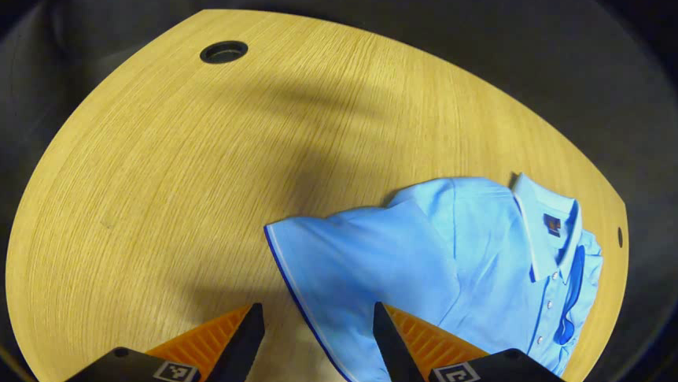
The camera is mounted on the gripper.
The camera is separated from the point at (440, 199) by 0.190 m.
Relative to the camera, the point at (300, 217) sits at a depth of 0.166 m.
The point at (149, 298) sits 0.122 m from the camera.
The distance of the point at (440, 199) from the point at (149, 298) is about 0.235 m.
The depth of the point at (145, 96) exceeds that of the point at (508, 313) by 0.026 m.
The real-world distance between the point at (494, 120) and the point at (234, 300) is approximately 0.353 m.
